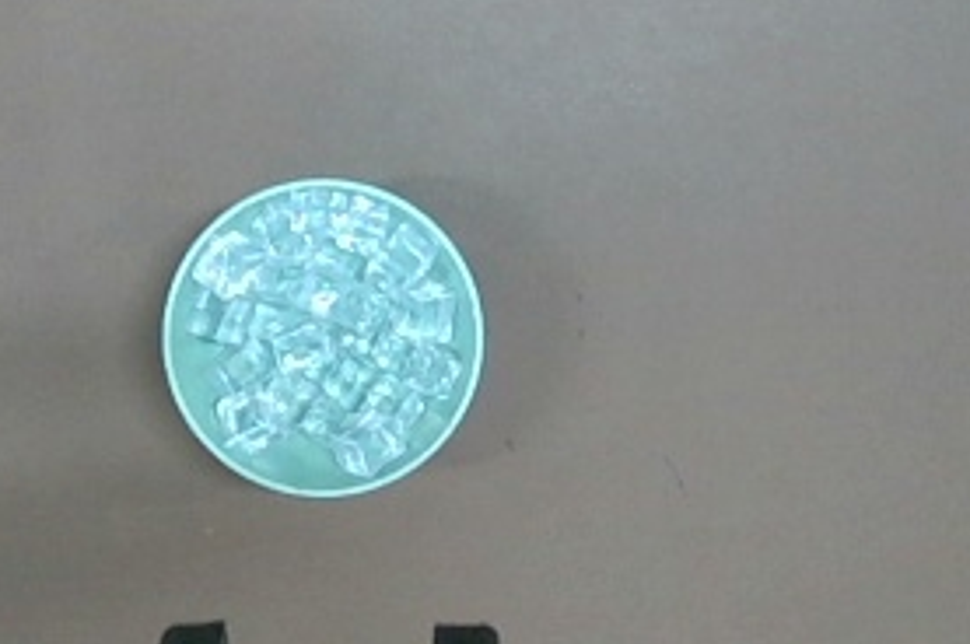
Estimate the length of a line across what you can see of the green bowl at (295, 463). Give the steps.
Actual size ≈ 13.6 cm
Edges: (162, 337), (481, 337)
Size in pixels = 481 − 162 = 319 px
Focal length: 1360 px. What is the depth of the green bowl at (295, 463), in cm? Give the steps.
Depth = focal length × actual size ÷ size in pixels = 1360 × 13.6 ÷ 319 = 58.0 cm
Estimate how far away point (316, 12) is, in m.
0.613
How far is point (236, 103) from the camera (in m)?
0.614
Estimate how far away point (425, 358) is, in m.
0.594
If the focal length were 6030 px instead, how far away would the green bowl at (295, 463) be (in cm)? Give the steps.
Depth = focal length × actual size ÷ size in pixels = 6030 × 13.6 ÷ 319 = 257.1 cm
